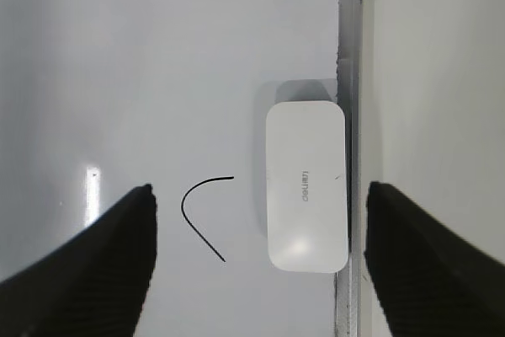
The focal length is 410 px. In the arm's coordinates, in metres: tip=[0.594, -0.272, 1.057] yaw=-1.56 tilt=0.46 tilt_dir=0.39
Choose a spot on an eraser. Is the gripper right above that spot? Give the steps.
Eraser: at (306, 186)
Going straight down, the gripper lands at: (301, 154)
Offset right in the picture ~ 0.004 m
Offset up in the picture ~ -0.027 m
Picture right, in the arm's axes = (cos(yaw), sin(yaw)) = (cos(-1.56), sin(-1.56)) = (0.011, -1.000)
Picture up, in the arm's axes = (-sin(yaw), cos(yaw)) = (1.000, 0.011)
Move = offset right * picture right + offset up * picture up = 0.004 * (0.011, -1.000) + (-0.027) * (1.000, 0.011) = (-0.027, -0.004) m
Target = tip + move = (0.594, -0.272) + (-0.027, -0.004) = (0.567, -0.276) m
Distance to move = sqrt((-0.027)**2 + (-0.004)**2) = 0.027 m
Lined up (within 0.02 m)? 0.027 >= 0.02, so no
